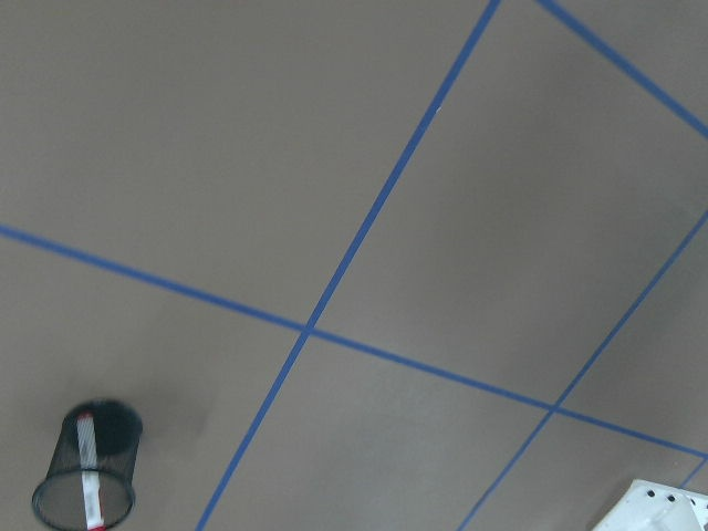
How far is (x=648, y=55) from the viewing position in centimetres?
52.7

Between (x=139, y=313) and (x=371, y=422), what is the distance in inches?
12.80

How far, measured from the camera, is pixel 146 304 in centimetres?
52.8

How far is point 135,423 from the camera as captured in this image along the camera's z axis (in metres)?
0.58

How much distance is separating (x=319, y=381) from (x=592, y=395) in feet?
1.37

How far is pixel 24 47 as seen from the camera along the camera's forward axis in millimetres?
403

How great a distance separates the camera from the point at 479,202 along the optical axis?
562 mm

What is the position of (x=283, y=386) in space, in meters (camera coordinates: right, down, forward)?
(-0.085, 0.143, 0.618)

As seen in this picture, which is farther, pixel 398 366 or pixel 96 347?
pixel 398 366

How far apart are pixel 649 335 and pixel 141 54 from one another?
2.354 feet

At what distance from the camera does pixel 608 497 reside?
0.89 m

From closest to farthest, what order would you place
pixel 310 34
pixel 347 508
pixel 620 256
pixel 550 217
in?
pixel 310 34
pixel 550 217
pixel 620 256
pixel 347 508

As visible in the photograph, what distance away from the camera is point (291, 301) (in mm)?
566

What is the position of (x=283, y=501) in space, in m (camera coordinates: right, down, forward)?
(-0.097, 0.323, 0.709)

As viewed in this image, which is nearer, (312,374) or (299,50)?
(299,50)

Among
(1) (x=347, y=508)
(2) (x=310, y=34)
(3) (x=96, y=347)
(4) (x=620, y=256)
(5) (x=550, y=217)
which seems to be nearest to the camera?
(2) (x=310, y=34)

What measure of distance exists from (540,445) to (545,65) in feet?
1.81

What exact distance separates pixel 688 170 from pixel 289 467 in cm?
61.9

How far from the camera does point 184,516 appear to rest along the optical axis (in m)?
0.68

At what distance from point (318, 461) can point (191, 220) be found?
378 millimetres

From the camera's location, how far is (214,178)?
0.48m

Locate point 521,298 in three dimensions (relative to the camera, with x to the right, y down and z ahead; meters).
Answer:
(0.208, 0.038, 0.639)

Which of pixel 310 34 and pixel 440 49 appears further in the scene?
pixel 440 49
